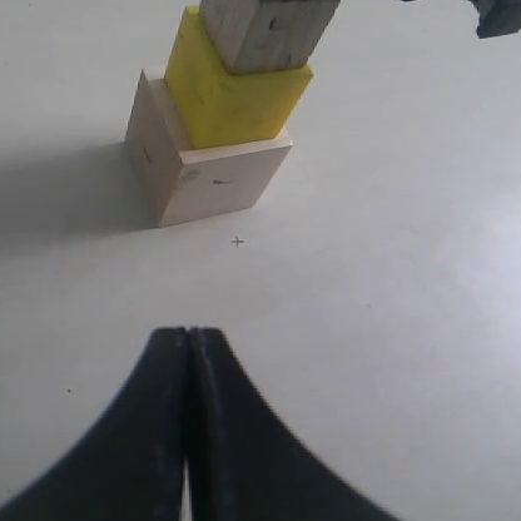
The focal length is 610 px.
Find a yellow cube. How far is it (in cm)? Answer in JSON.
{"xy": [227, 109], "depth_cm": 35.3}
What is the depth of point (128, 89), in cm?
49.8
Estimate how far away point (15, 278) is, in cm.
39.1
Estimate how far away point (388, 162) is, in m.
0.522
